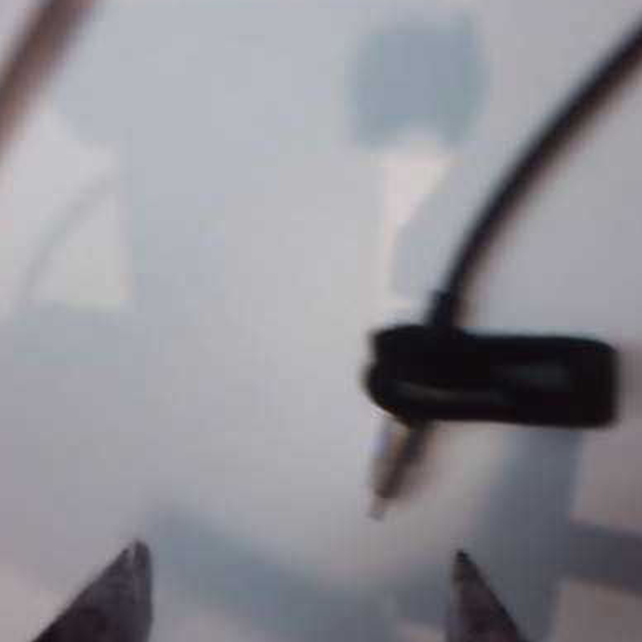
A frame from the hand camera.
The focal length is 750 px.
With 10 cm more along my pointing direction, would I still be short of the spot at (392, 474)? No.
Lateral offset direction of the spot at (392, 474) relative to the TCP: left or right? Right.
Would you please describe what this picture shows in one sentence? A blurry view past two dark, pointed gripper fingers shows a black object with a metallic tip attached to a black cable, above a pale surface with soft bluish-grey shadows.
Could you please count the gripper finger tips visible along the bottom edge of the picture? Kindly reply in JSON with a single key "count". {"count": 2}
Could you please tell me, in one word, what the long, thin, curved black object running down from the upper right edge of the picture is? Cable
